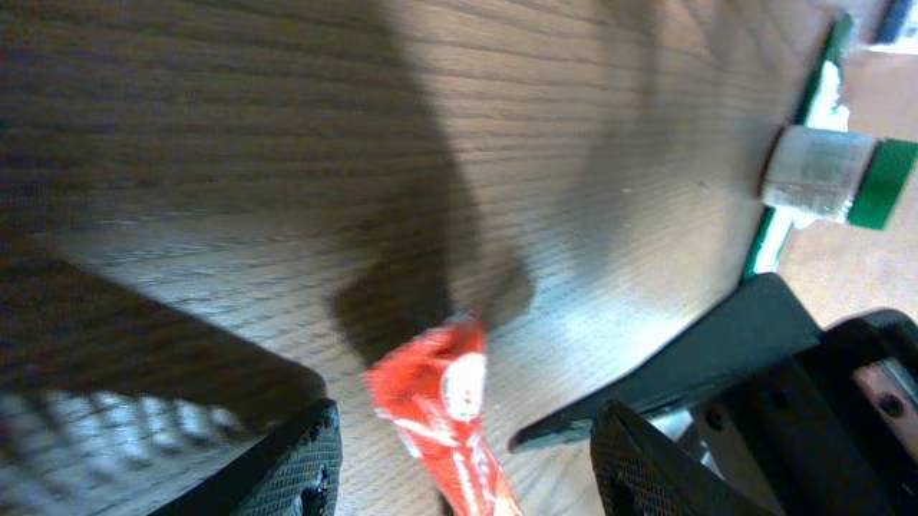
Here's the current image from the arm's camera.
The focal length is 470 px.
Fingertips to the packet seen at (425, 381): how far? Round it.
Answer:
1 centimeter
